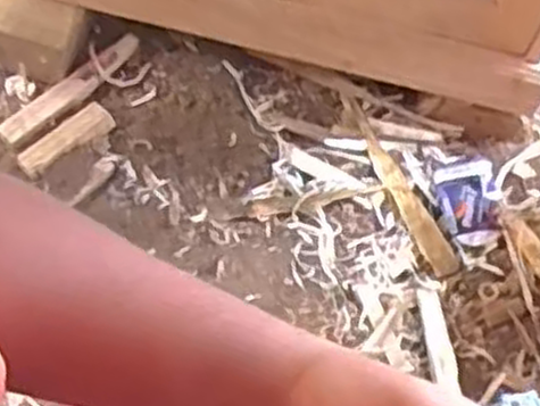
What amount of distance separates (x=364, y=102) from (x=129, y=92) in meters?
0.285

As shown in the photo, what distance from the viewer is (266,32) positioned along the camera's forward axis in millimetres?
1034

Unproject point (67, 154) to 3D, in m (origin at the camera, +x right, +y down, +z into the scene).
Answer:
(-0.235, -0.057, 1.030)

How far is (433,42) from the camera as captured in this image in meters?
1.008

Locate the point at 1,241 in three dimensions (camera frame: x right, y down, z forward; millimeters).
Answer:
(-129, 18, 422)

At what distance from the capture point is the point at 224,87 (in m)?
1.101

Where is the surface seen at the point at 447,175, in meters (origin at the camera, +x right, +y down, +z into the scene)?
(0.205, -0.031, 1.062)

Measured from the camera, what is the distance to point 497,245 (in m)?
1.028

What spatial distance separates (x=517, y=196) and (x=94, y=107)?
0.508 metres

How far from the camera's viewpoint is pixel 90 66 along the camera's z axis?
3.511ft

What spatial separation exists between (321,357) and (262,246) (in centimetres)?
63.4

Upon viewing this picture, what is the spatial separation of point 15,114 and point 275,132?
0.310m

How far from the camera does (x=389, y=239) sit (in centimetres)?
103.3

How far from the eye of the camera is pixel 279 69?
1.123m

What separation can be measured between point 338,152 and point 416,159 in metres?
0.093

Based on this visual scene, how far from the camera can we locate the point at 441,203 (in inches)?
41.15

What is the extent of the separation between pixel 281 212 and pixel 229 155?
95 mm

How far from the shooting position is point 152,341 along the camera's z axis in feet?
1.323
